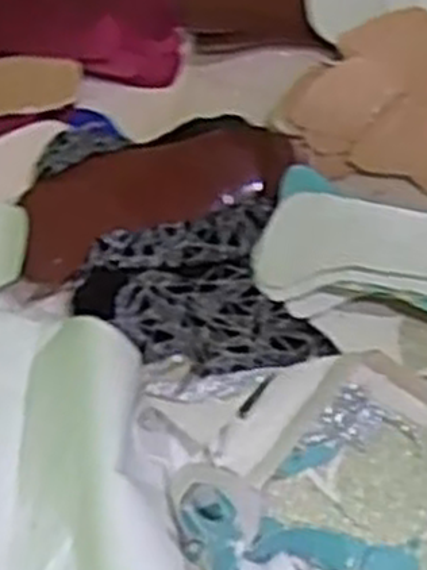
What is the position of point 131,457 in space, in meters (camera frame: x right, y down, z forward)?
(-0.047, 0.098, 0.616)

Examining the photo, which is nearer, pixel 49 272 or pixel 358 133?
pixel 49 272

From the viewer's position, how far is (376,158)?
2.502 feet

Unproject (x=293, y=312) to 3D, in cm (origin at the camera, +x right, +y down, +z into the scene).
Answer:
(5.3, 1.8, 70.2)

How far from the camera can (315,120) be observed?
76.7cm

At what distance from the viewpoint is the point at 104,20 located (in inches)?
31.36

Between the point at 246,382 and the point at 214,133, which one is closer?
the point at 246,382

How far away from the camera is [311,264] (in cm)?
70.0

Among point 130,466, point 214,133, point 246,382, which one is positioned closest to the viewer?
point 130,466

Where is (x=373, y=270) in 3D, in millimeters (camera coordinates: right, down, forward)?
(106, -10, 698)

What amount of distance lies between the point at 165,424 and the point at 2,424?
3.99 inches

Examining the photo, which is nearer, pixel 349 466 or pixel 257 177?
pixel 349 466

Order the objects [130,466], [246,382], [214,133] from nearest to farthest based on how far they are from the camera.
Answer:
[130,466], [246,382], [214,133]

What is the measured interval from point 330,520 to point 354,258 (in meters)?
0.169

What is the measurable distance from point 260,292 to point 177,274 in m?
0.056

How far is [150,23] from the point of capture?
0.834 m

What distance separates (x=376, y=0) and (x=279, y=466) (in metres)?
0.404

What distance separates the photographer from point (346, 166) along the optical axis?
0.765 metres

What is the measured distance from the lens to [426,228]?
70.8 centimetres

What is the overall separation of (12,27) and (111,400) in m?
0.319

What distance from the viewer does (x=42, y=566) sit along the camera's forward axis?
604mm

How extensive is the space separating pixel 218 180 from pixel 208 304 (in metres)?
0.105

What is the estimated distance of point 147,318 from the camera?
2.264 ft
